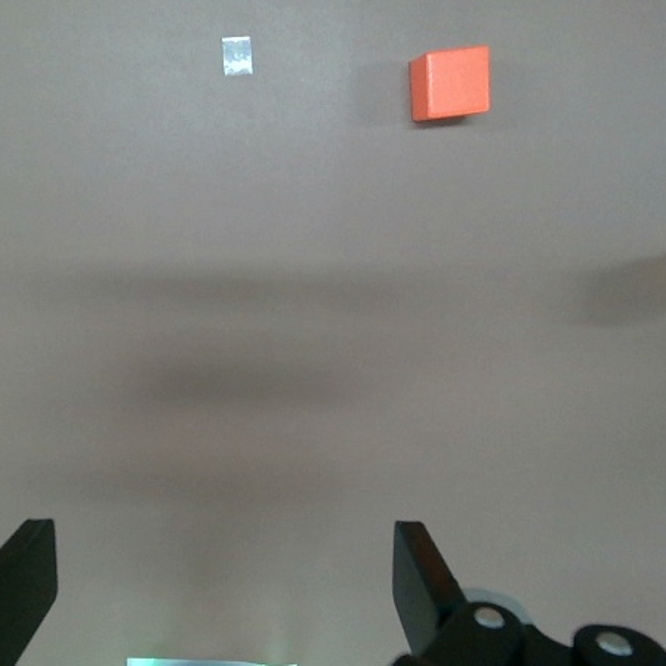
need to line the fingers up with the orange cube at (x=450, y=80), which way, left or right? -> right
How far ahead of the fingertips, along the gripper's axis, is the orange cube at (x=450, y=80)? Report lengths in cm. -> 30.4 cm
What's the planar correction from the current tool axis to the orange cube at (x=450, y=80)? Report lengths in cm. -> right by 15.7 cm and up by 22.2 cm
